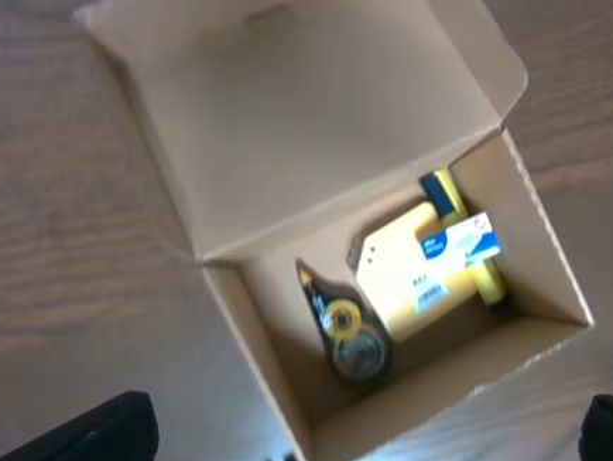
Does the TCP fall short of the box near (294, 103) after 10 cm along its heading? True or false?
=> true
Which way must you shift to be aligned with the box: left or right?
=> left
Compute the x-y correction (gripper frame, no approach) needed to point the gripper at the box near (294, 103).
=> 4.1 cm left, then 3.4 cm up
